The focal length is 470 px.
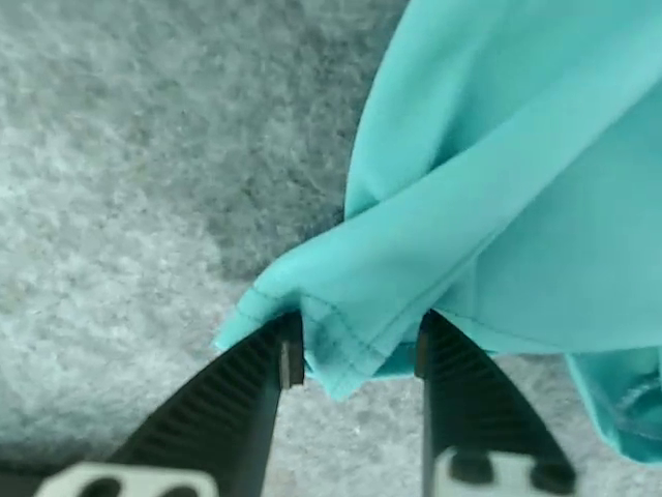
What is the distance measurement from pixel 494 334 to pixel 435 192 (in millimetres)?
56

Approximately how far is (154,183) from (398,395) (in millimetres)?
96

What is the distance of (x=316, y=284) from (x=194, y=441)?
5.2 cm

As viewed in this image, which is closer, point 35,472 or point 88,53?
point 88,53

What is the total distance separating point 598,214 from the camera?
12.8cm

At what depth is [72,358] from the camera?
133 millimetres

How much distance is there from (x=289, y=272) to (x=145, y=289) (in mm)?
37

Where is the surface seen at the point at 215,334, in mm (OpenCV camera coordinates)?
(-30, 26, 134)

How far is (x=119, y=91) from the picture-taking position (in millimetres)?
94

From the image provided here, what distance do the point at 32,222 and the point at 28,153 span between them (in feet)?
0.055

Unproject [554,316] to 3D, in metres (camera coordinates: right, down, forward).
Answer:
(0.071, 0.022, 0.143)

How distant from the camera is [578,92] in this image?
107 mm

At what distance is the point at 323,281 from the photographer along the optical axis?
127 mm

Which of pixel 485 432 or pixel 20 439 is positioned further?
pixel 20 439

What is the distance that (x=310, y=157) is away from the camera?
4.21 inches

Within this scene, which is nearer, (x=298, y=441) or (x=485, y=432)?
(x=485, y=432)

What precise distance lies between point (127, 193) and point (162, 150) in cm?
1.4

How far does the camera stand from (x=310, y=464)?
0.167 m

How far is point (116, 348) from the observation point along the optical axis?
13.3 cm

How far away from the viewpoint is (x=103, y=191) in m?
0.105

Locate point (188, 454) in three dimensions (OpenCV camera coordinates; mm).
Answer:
(-23, 37, 84)
